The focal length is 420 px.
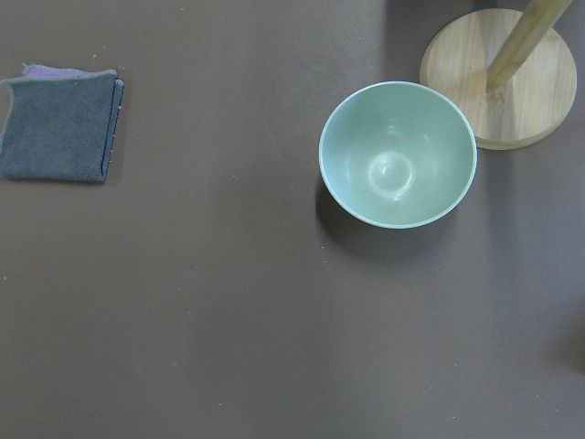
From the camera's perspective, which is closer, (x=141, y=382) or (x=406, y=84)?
(x=406, y=84)

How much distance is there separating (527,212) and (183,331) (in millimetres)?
349

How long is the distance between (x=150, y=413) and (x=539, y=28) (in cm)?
47.0

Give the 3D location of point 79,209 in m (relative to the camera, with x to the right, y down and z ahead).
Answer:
(-0.226, -0.009, 0.446)

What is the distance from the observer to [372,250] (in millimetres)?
408

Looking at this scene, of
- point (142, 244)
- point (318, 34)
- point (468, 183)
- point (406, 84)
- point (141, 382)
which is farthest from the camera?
point (318, 34)

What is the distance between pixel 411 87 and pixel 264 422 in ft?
1.089

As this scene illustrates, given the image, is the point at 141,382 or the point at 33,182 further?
the point at 33,182

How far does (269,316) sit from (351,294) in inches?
3.20

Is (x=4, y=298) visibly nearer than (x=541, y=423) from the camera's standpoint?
No

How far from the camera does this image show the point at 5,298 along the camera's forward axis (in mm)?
435

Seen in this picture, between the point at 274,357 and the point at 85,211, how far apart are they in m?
0.249

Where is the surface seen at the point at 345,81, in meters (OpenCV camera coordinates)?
(0.054, -0.144, 0.447)

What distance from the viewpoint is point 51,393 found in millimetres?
410

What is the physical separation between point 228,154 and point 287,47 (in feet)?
0.445

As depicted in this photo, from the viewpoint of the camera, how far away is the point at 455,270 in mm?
397

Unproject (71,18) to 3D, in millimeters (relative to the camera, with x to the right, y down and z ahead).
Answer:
(-262, -235, 497)

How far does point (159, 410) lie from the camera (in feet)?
1.300

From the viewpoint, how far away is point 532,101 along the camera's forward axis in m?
0.411

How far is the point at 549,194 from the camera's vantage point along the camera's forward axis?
402 mm

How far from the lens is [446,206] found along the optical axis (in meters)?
0.358

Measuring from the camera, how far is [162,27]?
1.582 ft

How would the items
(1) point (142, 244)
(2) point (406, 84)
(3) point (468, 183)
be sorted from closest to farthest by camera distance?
(3) point (468, 183), (2) point (406, 84), (1) point (142, 244)
